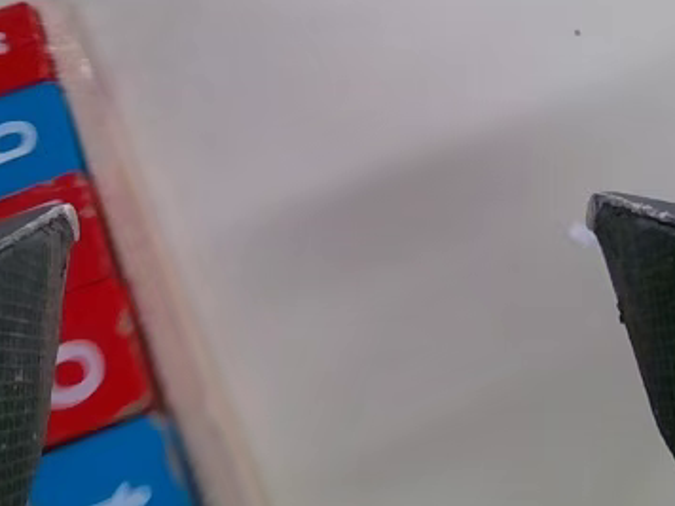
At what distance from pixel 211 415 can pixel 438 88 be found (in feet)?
0.321

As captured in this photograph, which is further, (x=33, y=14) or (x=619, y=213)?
(x=33, y=14)

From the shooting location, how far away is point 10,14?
200 millimetres

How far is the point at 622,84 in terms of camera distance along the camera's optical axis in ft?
0.621

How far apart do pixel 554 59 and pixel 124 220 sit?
116mm

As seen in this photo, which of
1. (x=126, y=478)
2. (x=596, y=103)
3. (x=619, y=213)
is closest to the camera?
(x=619, y=213)

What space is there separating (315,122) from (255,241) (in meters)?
0.036

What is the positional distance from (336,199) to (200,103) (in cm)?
4.6

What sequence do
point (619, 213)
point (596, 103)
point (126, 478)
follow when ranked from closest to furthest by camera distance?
point (619, 213) < point (126, 478) < point (596, 103)

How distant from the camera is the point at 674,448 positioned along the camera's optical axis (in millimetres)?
90

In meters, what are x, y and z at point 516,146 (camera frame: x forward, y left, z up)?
(0.182, -0.043, 0.026)

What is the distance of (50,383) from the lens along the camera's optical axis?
9.1cm

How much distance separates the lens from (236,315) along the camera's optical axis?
0.168 metres

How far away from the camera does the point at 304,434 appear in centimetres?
15.7

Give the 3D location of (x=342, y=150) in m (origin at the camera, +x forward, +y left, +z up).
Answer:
(0.185, -0.001, 0.025)

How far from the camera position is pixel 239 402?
159mm

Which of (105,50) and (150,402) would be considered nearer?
(150,402)

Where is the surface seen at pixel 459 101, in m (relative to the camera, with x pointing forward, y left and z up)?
(0.188, -0.030, 0.038)

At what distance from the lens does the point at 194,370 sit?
0.159 m

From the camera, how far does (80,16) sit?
0.204 metres

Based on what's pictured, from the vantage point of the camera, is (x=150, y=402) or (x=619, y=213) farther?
(x=150, y=402)

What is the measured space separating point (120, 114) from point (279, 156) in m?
0.044
